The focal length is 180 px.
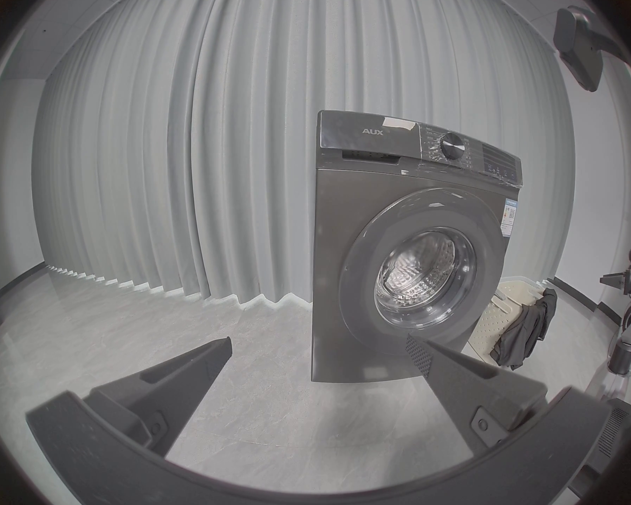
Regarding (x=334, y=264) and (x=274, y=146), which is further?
(x=274, y=146)

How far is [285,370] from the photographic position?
65.0 cm

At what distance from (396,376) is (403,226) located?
58.0cm

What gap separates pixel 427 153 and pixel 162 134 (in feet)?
3.963

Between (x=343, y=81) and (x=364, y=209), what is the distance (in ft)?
2.503

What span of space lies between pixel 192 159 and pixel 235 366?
3.220 feet

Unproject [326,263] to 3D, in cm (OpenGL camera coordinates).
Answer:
(2.5, -2.5, -41.6)

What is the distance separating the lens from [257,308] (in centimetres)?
101.2

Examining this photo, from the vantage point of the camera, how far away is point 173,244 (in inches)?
37.28

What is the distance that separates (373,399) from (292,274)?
0.733m

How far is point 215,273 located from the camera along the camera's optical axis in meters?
0.987

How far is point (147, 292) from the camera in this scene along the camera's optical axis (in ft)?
3.368

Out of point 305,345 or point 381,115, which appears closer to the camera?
point 381,115

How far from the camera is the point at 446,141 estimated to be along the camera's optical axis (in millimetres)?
296

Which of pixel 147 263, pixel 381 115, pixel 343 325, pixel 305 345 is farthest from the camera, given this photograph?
pixel 147 263

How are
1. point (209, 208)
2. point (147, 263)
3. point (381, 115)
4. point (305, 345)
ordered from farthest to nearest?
point (147, 263) > point (209, 208) > point (305, 345) > point (381, 115)

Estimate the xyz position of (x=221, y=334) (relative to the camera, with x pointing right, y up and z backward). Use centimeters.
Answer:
(-46.5, -40.9, -80.0)

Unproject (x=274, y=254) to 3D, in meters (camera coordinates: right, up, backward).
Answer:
(-0.220, -0.010, -0.963)

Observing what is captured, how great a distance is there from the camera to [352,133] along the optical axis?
0.312 m

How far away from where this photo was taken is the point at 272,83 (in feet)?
2.133

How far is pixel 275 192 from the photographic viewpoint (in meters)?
0.867

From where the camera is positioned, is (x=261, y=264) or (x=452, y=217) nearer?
(x=452, y=217)

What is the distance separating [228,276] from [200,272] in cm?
16.7
